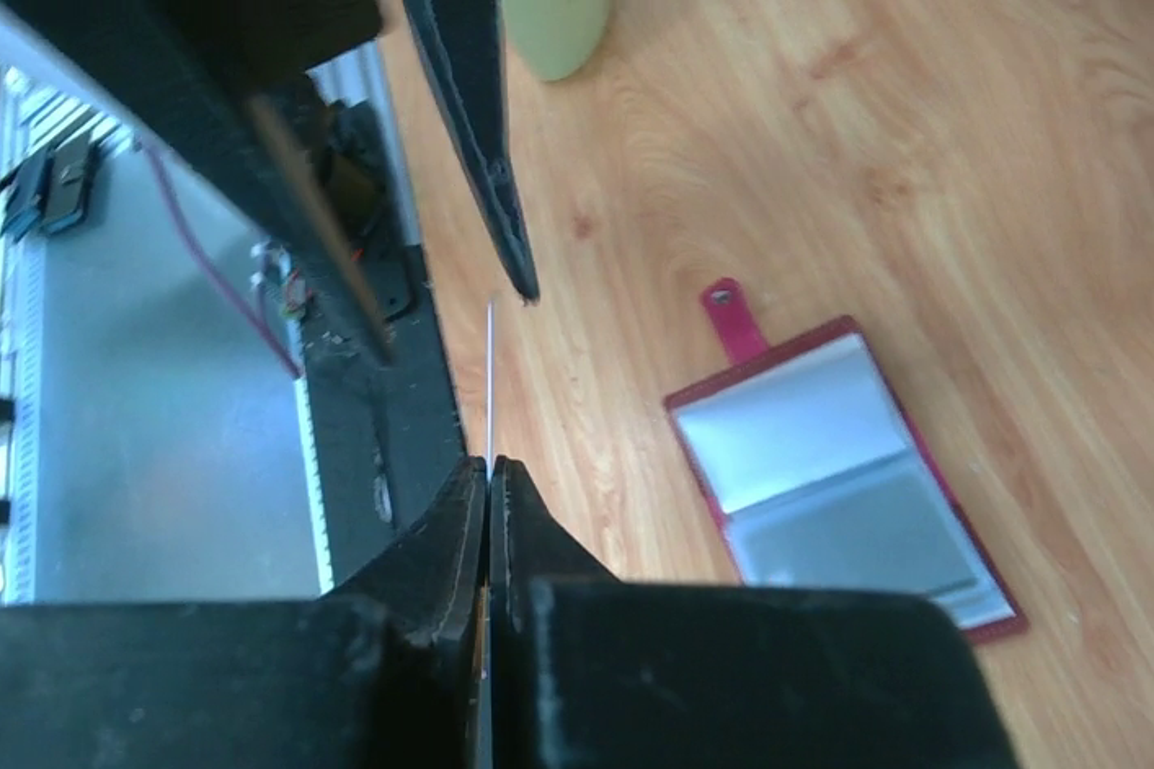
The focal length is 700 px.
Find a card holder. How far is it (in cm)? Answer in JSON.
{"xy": [838, 513], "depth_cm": 32.6}
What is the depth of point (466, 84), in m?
0.134
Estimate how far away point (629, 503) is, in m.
0.391
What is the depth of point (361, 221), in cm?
51.4
